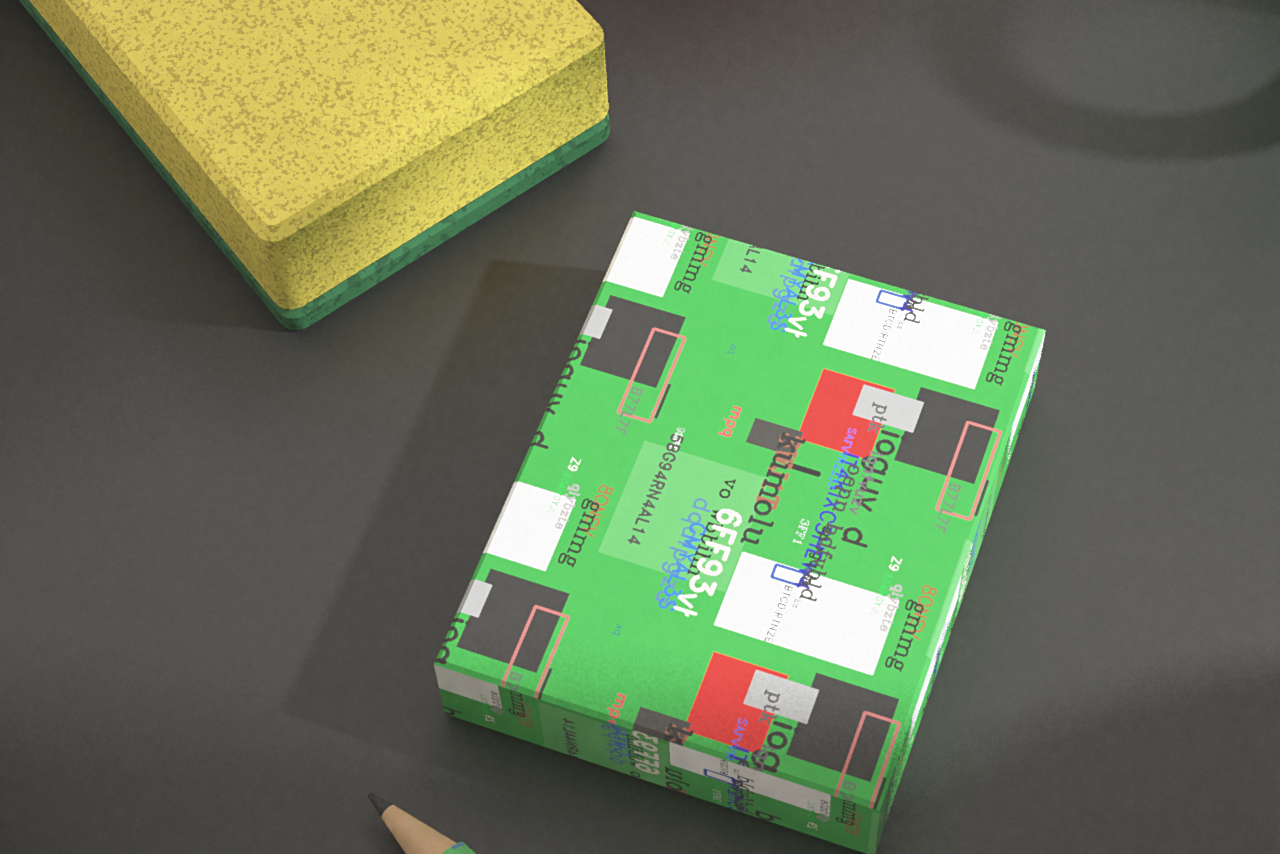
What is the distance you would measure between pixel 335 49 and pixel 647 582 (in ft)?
0.378

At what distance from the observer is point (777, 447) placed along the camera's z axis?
1.488ft

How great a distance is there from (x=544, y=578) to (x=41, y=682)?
0.089 meters

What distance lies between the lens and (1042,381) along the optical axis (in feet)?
1.584

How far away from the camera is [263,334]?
0.492 meters

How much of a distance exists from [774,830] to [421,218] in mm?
128

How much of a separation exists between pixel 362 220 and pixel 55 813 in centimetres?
11.4

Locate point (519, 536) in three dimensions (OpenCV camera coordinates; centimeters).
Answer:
(-2.0, 1.8, 44.7)

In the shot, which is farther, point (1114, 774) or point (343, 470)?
point (343, 470)

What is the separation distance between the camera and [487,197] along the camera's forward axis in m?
0.499

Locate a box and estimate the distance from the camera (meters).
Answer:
[744,530], 0.446 meters

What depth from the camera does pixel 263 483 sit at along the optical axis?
0.477 m

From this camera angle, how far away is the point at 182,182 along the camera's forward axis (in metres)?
0.495

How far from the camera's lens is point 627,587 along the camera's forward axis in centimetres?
44.1

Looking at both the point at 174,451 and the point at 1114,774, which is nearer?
the point at 1114,774

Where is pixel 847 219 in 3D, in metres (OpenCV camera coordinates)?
(0.038, -0.038, 0.501)

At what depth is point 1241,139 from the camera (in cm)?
50.7
